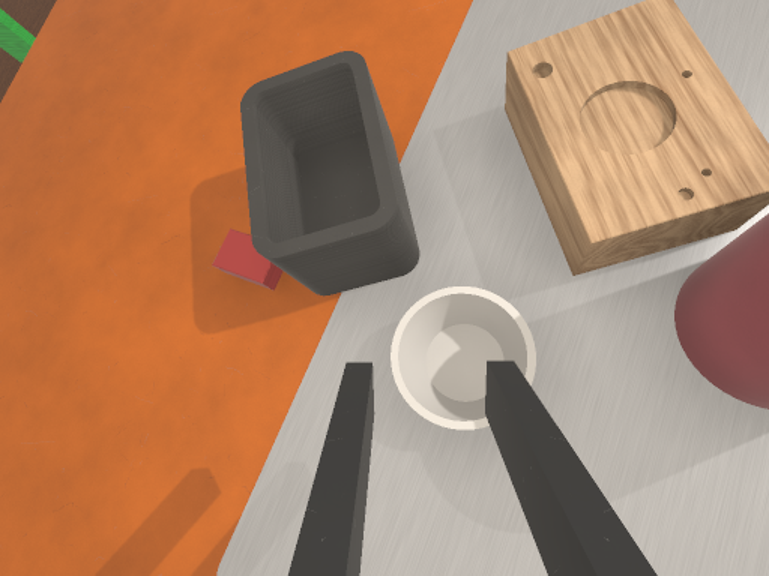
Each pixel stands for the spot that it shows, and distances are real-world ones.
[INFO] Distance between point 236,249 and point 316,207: 60 mm
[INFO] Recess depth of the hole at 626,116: 5 mm
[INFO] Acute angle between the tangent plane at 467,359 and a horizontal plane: 0°
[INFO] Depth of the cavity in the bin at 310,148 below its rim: 61 mm
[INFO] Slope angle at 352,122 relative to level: 90°
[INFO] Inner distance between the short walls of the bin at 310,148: 99 mm
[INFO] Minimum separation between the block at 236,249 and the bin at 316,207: 8 mm
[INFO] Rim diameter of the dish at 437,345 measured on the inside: 64 mm
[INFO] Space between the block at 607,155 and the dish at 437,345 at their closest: 43 mm
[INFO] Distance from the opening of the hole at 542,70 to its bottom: 5 mm
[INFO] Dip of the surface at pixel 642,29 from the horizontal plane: 0°
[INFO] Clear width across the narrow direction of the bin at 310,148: 61 mm
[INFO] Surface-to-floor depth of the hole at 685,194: 3 mm
